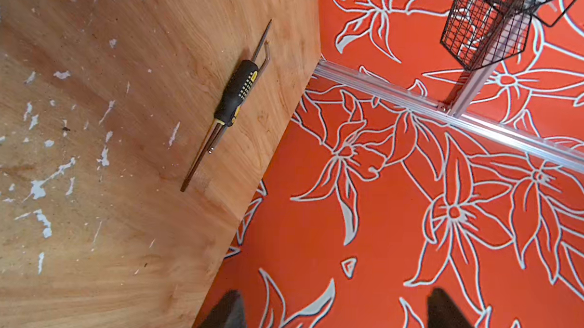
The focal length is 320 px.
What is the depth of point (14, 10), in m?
0.195
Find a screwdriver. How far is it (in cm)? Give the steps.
Position in the image: (246, 73)
Endpoints: (180, 188), (266, 41)
Apparent span = sqrt((266 - 180)**2 + (188 - 41)**2) = 170 px
Real span ~ 24.8 cm
Distance = focal length * real span / apparent span = 320 * 24.8 / 170 = 46.7 cm
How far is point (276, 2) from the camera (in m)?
0.526
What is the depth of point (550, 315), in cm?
69.7
